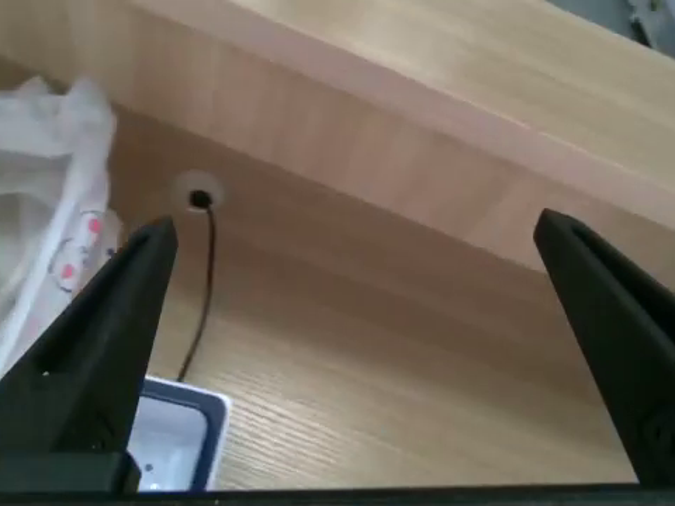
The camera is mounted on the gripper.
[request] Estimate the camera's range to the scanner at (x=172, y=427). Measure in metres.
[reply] 0.32 m
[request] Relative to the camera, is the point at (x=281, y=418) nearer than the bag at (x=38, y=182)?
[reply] Yes
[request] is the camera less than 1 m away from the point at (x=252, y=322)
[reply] Yes
